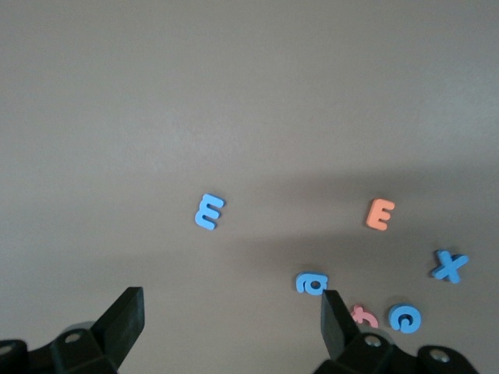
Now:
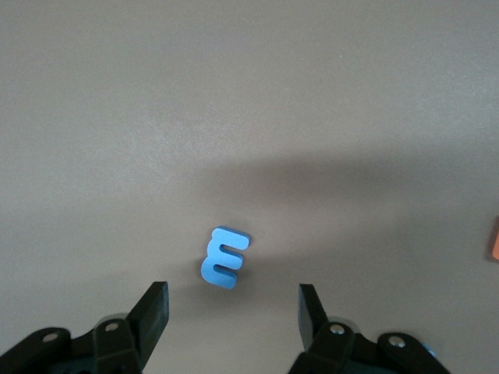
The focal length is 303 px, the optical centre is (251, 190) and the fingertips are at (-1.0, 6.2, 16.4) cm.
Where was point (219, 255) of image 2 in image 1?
[206, 210]
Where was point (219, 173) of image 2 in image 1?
[211, 157]
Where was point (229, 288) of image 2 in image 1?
[210, 229]
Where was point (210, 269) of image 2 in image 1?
[200, 217]
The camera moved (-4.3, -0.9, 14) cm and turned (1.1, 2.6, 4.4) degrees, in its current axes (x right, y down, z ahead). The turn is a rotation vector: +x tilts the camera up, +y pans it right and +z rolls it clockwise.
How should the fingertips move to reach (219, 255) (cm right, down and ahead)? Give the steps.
Match in image 1: (206, 210)
Lens distortion: small
With the camera's turn undone = (206, 210) rotated by (-1.1, -2.6, -4.4) degrees = (194, 220)
Parallax in y = 220 - 255 = -35 px
Pixels from centre = 220 - 190 = 30 px
Depth = (focal length · move down - pixels from centre · move ahead) / parallax = (303 · (-0.9) - 30 · 14) / (-35) = (-272.7 - 420) / (-35) = -692.7 / (-35) = 19.8 cm
Right of the camera = (x - centre x) · depth / focal length = (219 - 251) · 19.8 / 303 = -2.1 cm
Down from the camera = (y - centre y) · depth / focal length = (255 - 190) · 19.8 / 303 = 4.2 cm
From the fingertips = (right, down, depth) - fingertips = (-2.1, 4.2, 19.8) - (-1.0, 6.2, 16.4) = (-1.1, -2.0, 3.4) cm
Between the fingers? no
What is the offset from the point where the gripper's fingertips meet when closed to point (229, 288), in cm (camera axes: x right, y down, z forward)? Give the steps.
Match in image 1: (210, 229)
Lens distortion: small
With the camera's turn undone = (210, 229) rotated by (-1.1, -2.6, -4.4) degrees = (199, 239)
Parallax in y = 239 - 288 = -49 px
Pixels from centre = 239 - 190 = 49 px
Depth = (focal length · move down - pixels from centre · move ahead) / parallax = (303 · (-0.9) - 49 · 14) / (-49) = (-272.7 - 686) / (-49) = -958.7 / (-49) = 19.6 cm
Right of the camera = (x - centre x) · depth / focal length = (229 - 251) · 19.6 / 303 = -1.4 cm
Down from the camera = (y - centre y) · depth / focal length = (288 - 190) · 19.6 / 303 = 6.3 cm
From the fingertips = (right, down, depth) - fingertips = (-1.4, 6.3, 19.6) - (-1.0, 6.2, 16.4) = (-0.4, 0.1, 3.2) cm
Between the fingers? no
